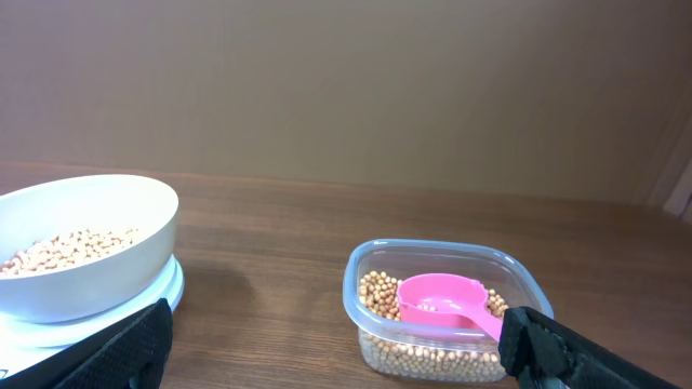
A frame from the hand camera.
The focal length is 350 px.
Operator: Determine how far the end effector tips are from the pink scoop.
a) 251 mm
b) 162 mm
Robot: a
Operator: Would moving the gripper 100 mm in its pointing direction leave it still before the white bowl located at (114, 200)?
a) No
b) Yes
Robot: b
Operator: My fingers vs the white bowl: how far apart, left to right?
a) right: 243 mm
b) left: 243 mm
Robot: b
